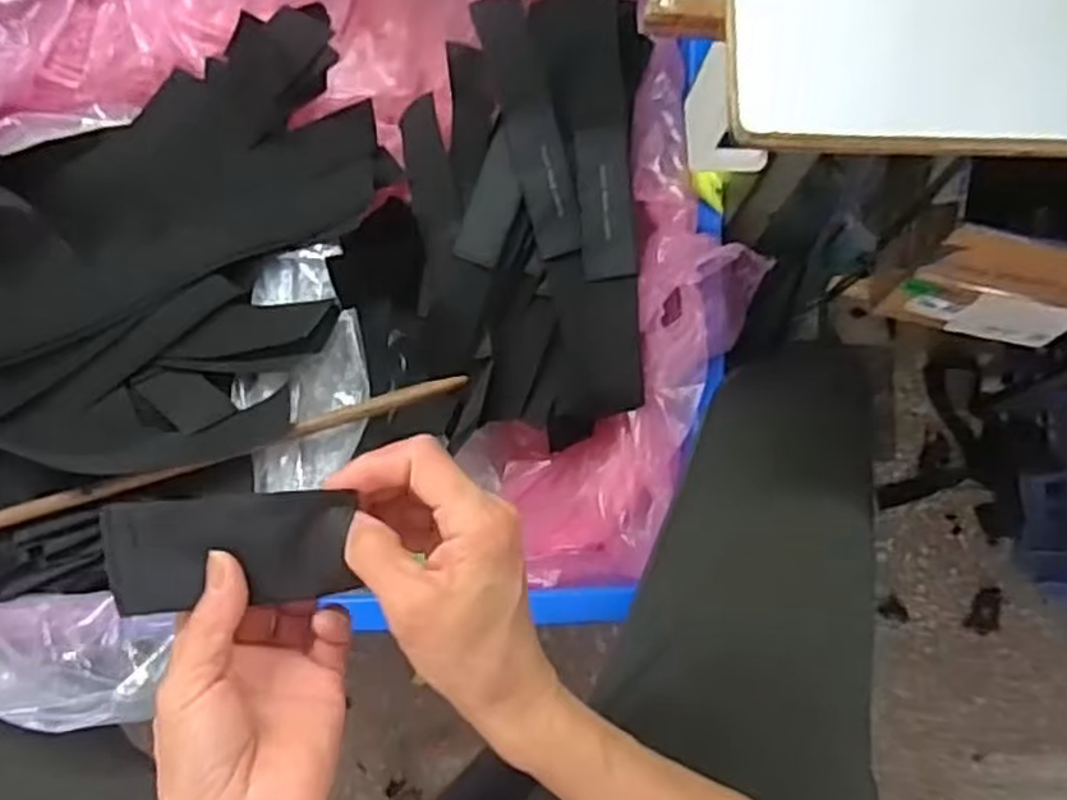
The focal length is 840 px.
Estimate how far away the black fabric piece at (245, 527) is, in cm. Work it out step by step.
Edge pixels: (104, 560), (347, 542)
Real size ≈ 10.0 cm
Size in the image = √((347 - 104)² + (560 - 542)²) = 244 px
Depth = focal length × real size / size in the image = 840 × 10.0 / 244 = 34.4 cm
